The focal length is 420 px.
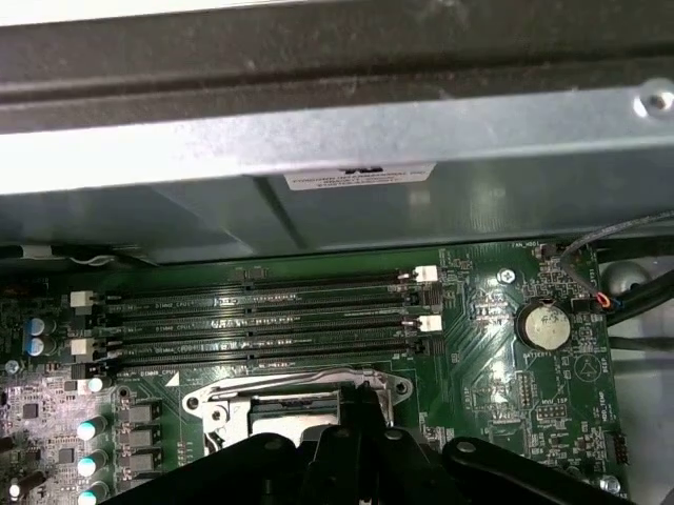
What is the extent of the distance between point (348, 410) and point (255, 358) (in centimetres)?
6.7

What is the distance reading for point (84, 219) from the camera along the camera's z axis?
0.389 ft

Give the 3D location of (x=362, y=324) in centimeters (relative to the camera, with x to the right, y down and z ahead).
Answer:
(1.2, 2.9, 18.7)

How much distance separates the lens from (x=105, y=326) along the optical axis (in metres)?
0.181

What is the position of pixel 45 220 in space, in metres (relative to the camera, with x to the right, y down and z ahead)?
(-0.081, -0.011, 0.115)

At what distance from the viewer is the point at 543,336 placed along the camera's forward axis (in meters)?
0.182

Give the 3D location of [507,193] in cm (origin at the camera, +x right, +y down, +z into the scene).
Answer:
(4.4, -1.7, 10.5)

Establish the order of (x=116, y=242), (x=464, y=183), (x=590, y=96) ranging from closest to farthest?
(x=590, y=96), (x=464, y=183), (x=116, y=242)

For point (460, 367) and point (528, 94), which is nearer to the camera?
point (528, 94)

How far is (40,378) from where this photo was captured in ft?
0.621

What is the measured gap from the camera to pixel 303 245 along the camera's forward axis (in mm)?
170

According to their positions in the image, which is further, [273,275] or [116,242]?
[273,275]

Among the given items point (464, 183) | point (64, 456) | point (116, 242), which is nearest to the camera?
point (464, 183)

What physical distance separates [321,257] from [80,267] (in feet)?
0.367

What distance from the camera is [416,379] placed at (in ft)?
0.613

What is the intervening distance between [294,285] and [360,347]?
41 millimetres

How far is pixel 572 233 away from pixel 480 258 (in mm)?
43

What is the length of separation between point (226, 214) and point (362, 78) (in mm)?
75

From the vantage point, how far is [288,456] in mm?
103

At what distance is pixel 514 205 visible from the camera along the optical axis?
0.121 meters

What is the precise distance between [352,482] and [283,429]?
0.103 metres

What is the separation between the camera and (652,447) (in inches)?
7.73

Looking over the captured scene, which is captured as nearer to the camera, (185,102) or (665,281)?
(185,102)
